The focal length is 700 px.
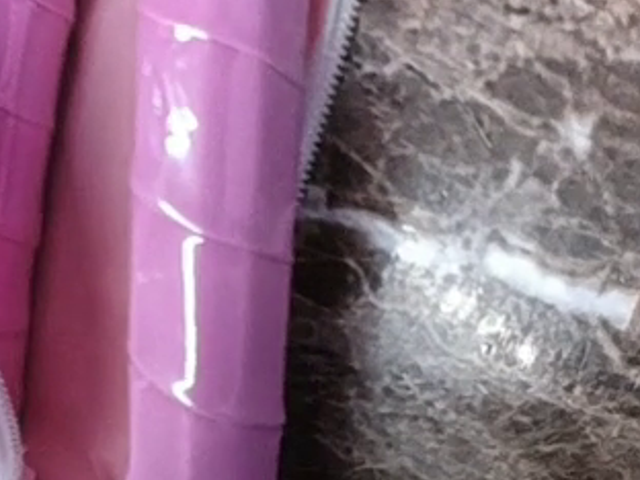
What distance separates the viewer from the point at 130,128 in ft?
0.41

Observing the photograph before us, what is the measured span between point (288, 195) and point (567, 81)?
0.04 metres

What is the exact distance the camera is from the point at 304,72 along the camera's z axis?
0.343 ft

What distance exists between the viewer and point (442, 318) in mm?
108

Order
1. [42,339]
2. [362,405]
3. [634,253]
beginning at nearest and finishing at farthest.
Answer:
[634,253] → [362,405] → [42,339]

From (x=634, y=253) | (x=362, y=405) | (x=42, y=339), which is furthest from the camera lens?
(x=42, y=339)

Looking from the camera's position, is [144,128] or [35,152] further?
[35,152]

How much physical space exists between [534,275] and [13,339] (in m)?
0.10

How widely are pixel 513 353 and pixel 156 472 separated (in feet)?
0.19

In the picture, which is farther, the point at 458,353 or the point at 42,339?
the point at 42,339

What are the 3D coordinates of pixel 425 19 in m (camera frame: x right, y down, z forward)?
(0.017, -0.034, 0.106)

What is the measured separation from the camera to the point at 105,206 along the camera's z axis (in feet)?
0.43

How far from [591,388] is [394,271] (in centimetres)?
3.6

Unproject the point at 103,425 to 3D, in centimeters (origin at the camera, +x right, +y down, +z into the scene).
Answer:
(-4.3, 3.7, 13.3)

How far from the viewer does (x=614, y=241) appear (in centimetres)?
9.3

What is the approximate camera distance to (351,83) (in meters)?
0.11

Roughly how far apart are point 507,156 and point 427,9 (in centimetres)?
2.6

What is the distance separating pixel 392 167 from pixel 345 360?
0.03 m

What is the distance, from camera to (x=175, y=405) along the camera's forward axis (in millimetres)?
101

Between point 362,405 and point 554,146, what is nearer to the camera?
point 554,146

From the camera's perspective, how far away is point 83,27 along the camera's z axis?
0.431 ft

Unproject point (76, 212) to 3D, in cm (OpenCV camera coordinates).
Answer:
(-4.8, -0.6, 13.4)

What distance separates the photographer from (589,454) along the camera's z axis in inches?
3.77
